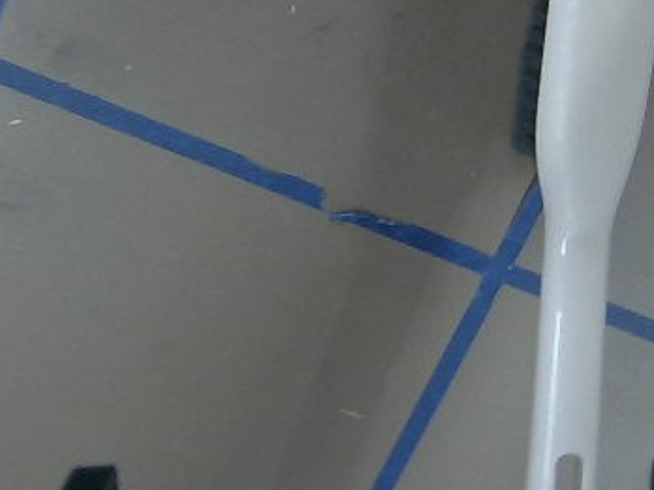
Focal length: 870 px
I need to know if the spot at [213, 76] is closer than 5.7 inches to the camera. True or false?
false
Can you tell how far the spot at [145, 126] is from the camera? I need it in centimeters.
approx. 35.8 centimeters
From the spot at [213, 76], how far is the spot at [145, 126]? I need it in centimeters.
approx. 3.6 centimeters
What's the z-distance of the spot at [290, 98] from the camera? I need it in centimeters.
approx. 35.6 centimeters
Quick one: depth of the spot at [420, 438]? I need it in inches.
approx. 16.4 inches
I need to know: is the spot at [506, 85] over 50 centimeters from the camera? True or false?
false
